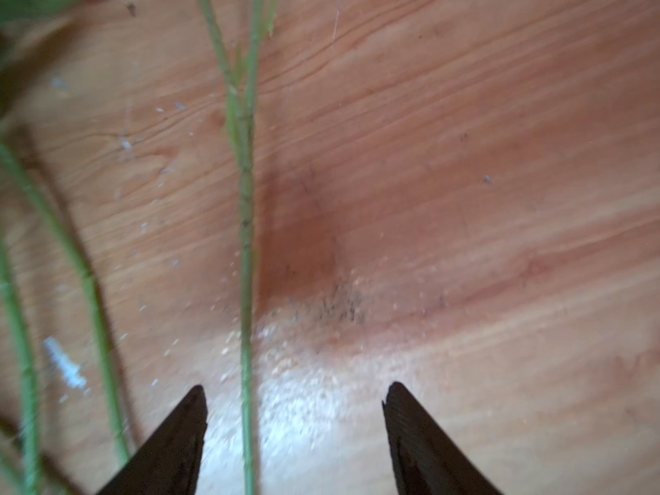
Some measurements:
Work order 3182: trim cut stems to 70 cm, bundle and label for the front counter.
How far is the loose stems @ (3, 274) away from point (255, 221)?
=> 12.6 centimetres
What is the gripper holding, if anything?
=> The gripper isn't holding anything.
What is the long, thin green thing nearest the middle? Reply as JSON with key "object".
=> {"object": "plant stem"}
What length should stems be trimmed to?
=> 70 cm
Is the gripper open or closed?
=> The gripper is open.
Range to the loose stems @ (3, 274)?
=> 11.7 centimetres
